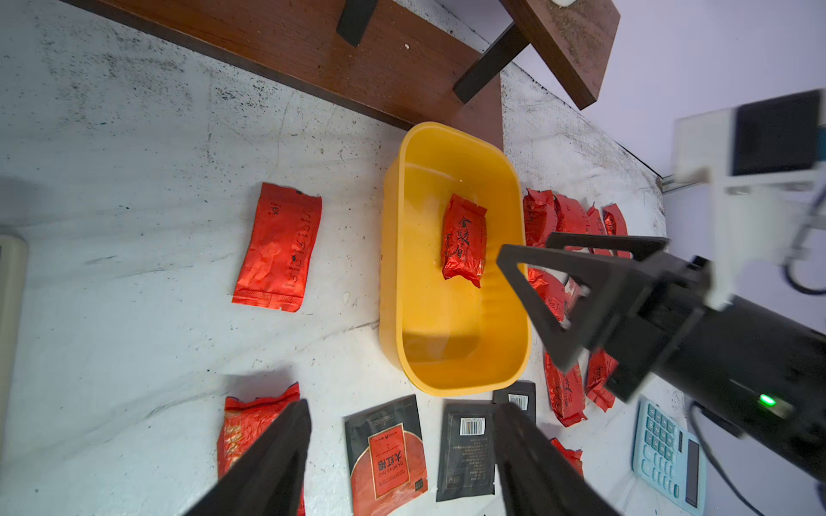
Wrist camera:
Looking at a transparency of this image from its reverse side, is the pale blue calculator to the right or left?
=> Left
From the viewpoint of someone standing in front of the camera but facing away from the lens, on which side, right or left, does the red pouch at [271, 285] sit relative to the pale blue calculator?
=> Left
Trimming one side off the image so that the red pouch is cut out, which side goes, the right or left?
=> Left
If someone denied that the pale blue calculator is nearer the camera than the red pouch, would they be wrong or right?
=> Right
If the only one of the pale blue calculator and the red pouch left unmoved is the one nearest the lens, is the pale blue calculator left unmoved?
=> No
